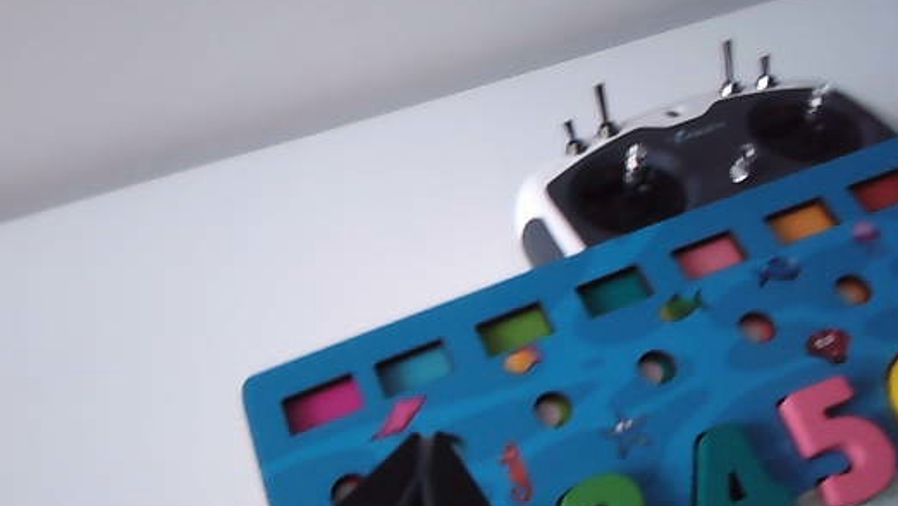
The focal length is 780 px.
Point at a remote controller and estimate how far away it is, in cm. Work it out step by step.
Pixel: (685, 164)
Opposite edges: (520, 193), (819, 84)
Apparent span = sqrt((819 - 520)^2 + (193 - 84)^2) = 318 px
True span: about 13.9 cm
Depth = focal length * true span / apparent span = 780 * 13.9 / 318 = 34.1 cm
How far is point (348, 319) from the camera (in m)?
0.375
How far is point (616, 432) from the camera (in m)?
0.246
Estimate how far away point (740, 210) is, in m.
0.293
